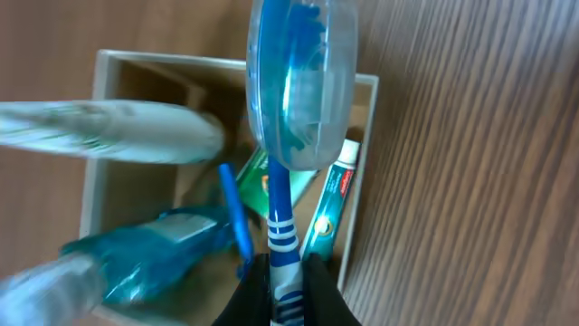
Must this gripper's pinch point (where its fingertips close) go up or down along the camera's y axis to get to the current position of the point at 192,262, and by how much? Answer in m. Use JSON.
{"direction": "down", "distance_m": 0.035}

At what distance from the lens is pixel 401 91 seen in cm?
24.7

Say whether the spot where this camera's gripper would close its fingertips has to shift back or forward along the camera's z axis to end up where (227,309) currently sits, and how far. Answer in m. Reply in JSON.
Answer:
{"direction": "back", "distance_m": 0.034}

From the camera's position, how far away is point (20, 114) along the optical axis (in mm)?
99

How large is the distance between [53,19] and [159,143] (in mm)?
302

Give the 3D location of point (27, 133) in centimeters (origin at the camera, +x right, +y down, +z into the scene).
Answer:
(-9.2, -1.1, 10.2)

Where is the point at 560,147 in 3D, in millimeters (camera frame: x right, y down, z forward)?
(205, -13, 220)

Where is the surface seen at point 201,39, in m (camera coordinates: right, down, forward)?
(-0.088, -0.124, 0.292)

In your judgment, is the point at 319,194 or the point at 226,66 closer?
the point at 226,66

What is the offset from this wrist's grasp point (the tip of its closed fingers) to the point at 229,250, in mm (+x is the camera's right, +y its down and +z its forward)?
(-59, 53, 198)

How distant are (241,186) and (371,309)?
0.525 ft

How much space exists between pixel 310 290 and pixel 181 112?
6.48 inches

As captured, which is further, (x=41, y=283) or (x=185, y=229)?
(x=185, y=229)

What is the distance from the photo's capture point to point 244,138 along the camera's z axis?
28.3 cm

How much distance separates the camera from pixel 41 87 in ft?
1.146

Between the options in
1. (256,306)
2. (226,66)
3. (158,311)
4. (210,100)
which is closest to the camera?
(256,306)

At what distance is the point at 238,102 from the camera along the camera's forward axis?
283mm

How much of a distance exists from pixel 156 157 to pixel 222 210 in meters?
0.107

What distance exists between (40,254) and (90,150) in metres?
0.340

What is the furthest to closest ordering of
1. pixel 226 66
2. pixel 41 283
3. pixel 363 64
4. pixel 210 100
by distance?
pixel 210 100, pixel 363 64, pixel 226 66, pixel 41 283

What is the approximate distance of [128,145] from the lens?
0.151 meters

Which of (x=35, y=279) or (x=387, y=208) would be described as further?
(x=387, y=208)

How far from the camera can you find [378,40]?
249 mm

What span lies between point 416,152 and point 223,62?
171 millimetres

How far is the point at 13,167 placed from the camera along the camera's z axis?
367 mm

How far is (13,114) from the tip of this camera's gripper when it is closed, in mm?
104

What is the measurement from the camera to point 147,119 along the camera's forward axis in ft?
0.526
